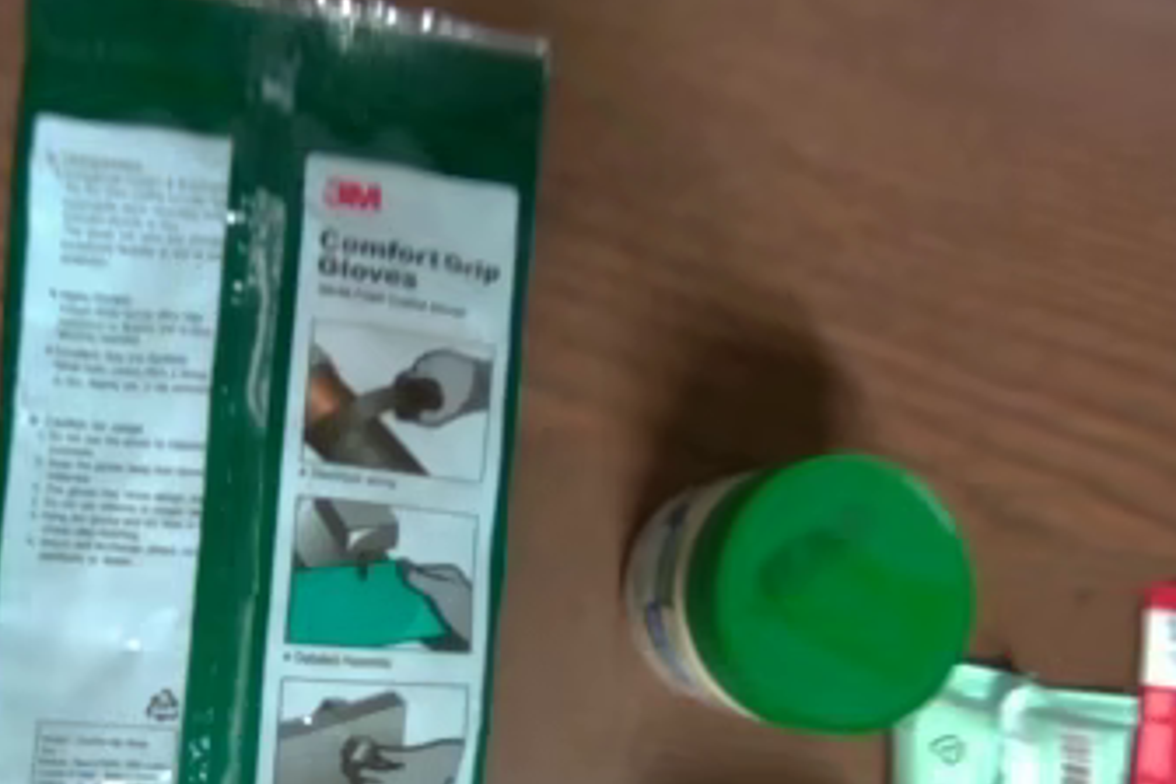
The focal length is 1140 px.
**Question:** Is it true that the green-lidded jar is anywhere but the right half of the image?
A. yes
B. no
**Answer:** B

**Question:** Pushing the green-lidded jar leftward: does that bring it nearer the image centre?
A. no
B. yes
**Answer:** B

